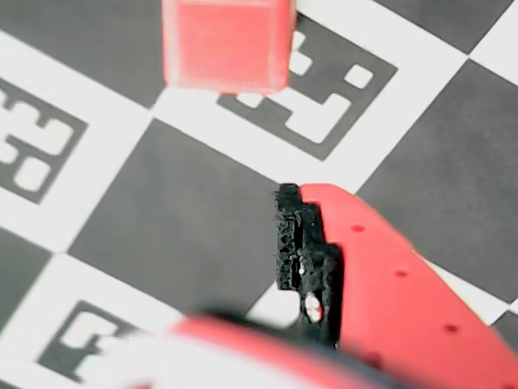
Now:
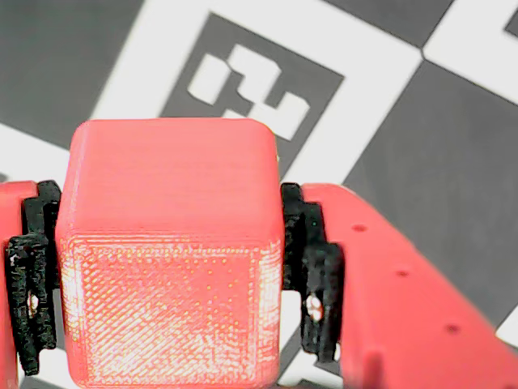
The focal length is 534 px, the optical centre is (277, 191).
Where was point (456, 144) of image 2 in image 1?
out of view
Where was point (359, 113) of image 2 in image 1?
out of view
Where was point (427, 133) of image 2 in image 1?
out of view
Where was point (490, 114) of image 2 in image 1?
out of view
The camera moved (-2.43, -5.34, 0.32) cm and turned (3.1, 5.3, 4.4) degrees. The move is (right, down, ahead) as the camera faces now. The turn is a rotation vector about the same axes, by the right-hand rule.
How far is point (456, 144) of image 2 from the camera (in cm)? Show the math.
Same point in image 1: out of view, so can't triangulate
Depth by eye: about 18.5 cm
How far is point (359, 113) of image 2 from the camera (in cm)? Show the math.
Same point in image 1: out of view, so can't triangulate
Depth by eye: about 18.0 cm
